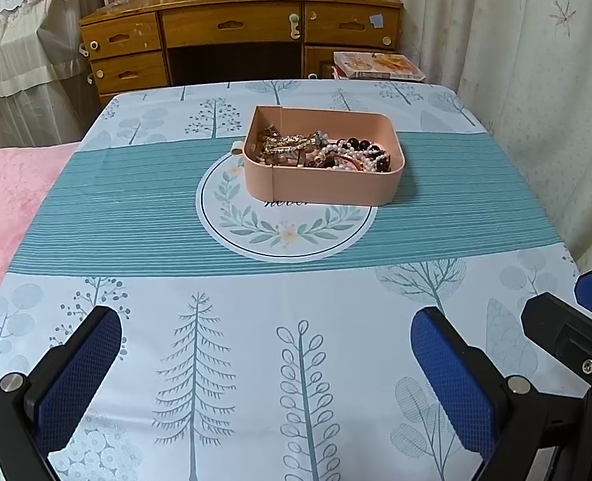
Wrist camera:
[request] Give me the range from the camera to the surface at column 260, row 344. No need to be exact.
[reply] 269 millimeters.
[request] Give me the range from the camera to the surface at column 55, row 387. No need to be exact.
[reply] 64 millimeters.
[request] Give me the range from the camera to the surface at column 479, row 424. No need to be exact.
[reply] 68 millimeters.
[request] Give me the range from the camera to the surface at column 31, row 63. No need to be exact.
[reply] 903 millimeters.
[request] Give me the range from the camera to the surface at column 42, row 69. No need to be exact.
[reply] 932 millimeters.
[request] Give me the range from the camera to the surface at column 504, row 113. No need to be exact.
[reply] 521 millimeters.
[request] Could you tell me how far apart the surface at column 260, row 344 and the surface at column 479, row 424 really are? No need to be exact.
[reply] 218 millimeters.
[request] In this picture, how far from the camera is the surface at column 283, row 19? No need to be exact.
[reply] 983 millimeters.
